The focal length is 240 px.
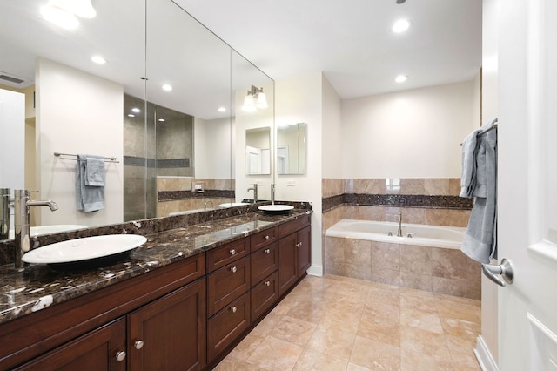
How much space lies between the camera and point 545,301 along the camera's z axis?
491 mm

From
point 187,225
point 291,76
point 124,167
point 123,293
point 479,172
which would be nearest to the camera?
point 123,293

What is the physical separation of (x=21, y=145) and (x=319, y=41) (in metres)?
2.42

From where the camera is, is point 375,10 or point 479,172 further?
point 375,10

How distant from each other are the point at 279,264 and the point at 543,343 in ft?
6.55

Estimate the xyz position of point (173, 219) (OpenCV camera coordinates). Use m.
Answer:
(-0.87, 0.28, 1.95)

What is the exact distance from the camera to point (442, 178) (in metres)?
3.52

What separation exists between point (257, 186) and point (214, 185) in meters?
0.81

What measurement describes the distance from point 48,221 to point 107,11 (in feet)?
4.52

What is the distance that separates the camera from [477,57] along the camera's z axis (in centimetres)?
268

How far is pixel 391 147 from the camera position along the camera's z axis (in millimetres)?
3795

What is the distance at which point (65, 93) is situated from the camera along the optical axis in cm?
136

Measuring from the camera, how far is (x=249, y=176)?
3092 mm

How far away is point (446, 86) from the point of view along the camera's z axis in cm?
347

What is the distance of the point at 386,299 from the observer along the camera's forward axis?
2529 mm

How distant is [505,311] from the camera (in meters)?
0.68

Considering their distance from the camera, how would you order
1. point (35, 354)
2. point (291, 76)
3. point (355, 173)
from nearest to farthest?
1. point (35, 354)
2. point (291, 76)
3. point (355, 173)

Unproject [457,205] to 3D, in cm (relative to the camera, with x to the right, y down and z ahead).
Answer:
(259, 30, 342)

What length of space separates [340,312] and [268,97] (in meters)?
2.75

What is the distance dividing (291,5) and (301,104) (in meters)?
1.34

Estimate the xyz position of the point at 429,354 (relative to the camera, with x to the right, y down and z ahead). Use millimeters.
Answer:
(1106, 1234, 1729)

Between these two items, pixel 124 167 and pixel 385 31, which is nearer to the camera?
pixel 124 167

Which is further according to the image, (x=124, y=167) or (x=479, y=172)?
(x=124, y=167)
